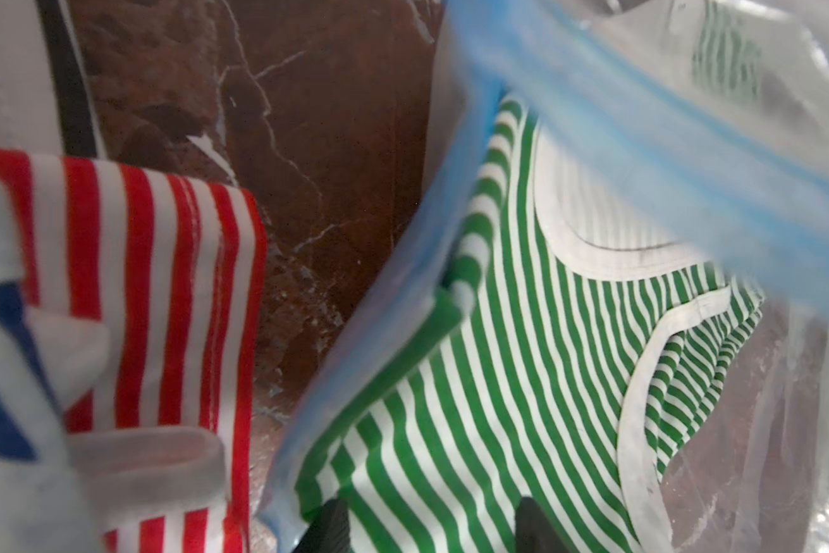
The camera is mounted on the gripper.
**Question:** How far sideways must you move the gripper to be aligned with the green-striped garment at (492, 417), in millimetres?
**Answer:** right: 23 millimetres

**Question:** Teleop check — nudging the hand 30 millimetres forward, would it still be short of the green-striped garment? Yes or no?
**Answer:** yes

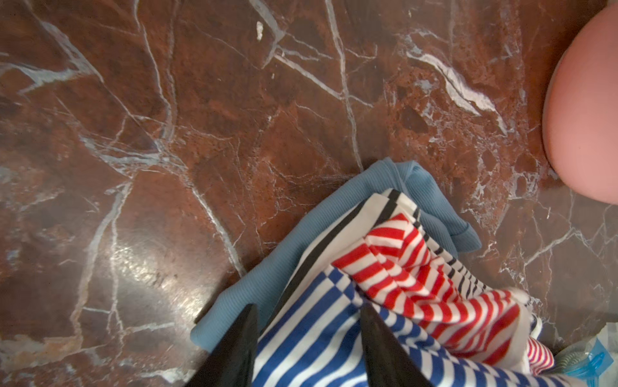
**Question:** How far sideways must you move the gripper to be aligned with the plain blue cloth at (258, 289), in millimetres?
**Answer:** left: 30 millimetres

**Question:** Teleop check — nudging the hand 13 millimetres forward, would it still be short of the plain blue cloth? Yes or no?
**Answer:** yes

